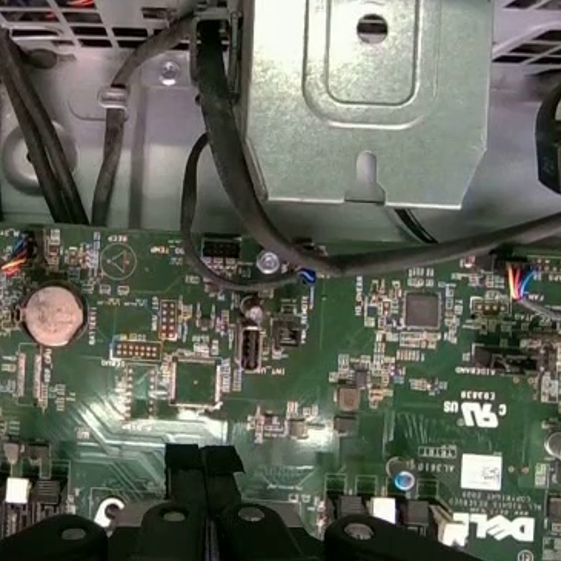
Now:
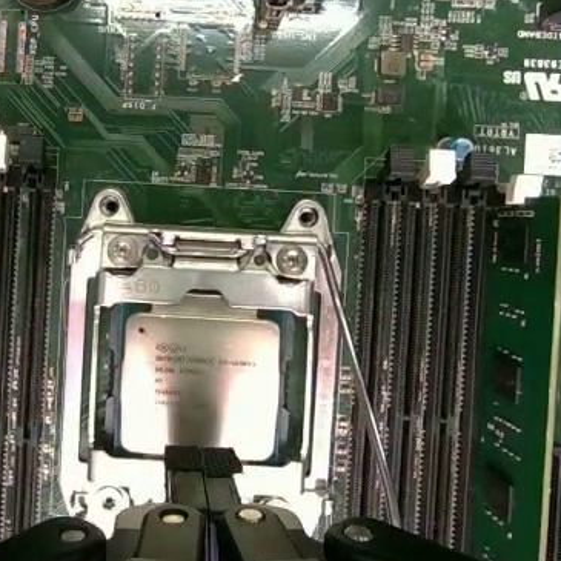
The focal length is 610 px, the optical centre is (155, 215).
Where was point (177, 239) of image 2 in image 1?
hidden
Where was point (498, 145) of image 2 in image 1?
[439, 463]
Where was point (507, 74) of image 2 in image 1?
[447, 404]
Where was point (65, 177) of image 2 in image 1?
[75, 485]
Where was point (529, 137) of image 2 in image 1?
[465, 457]
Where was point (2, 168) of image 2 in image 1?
[23, 502]
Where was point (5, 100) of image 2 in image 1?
[24, 420]
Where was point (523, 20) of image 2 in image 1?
[460, 358]
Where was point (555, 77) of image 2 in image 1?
[487, 407]
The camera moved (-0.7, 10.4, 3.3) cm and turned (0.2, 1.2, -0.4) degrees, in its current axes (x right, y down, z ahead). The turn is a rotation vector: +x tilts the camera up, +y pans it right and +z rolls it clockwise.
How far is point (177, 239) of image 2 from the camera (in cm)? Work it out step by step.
Same point in image 1: hidden, so can't triangulate
Depth: about 16.7 cm
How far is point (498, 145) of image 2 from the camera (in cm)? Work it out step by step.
Same point in image 1: (439, 463)
Lens distortion: small
Corrected for the turn = (439, 463) rotated by (-0.2, -1.2, 0.4) degrees = (422, 465)
Disparity in y = 465 - 145 = 320 px
Pixels from centre = 465 - 215 = 250 px
Depth = (focal length * move down - pixels from centre * move ahead) / disparity = (610 * 10.4 - 250 * 3.3) / 320 = (6344 - 825) / 320 = 5519 / 320 = 17.2 cm
